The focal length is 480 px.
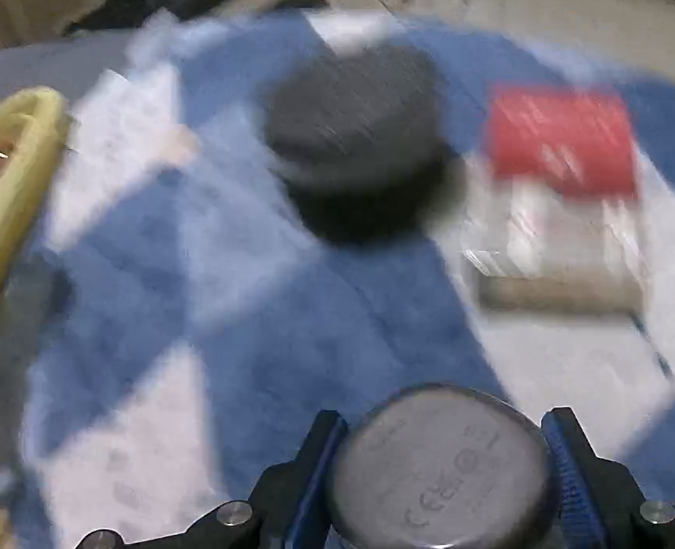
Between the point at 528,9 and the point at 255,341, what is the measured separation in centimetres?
150.8

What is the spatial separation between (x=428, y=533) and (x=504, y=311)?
9.7cm

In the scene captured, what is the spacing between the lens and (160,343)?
21.6cm

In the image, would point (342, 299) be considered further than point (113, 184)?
No

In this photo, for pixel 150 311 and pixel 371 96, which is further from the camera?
pixel 150 311

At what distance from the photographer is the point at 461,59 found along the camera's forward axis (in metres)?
0.25

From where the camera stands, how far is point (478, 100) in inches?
8.79

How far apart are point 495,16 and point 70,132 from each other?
1325 mm

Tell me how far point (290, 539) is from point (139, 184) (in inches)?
10.73

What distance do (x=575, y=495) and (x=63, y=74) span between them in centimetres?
62.6

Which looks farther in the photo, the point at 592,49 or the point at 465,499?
the point at 592,49

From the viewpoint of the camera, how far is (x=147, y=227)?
10.51 inches

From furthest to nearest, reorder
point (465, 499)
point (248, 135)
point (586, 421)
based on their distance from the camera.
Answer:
1. point (248, 135)
2. point (586, 421)
3. point (465, 499)

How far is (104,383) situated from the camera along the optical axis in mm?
216

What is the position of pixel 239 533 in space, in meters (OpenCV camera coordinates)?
(-0.018, 0.042, 0.073)

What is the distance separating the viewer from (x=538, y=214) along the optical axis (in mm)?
148

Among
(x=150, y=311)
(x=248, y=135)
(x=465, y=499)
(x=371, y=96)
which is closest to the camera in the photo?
(x=465, y=499)

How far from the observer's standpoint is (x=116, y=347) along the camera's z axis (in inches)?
8.88

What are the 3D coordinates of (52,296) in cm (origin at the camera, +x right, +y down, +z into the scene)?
(-18.1, 1.2, 26.8)

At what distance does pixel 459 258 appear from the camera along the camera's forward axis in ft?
0.58

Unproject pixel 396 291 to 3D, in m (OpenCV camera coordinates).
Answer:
(0.022, 0.006, 0.181)

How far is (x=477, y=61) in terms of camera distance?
0.24 metres
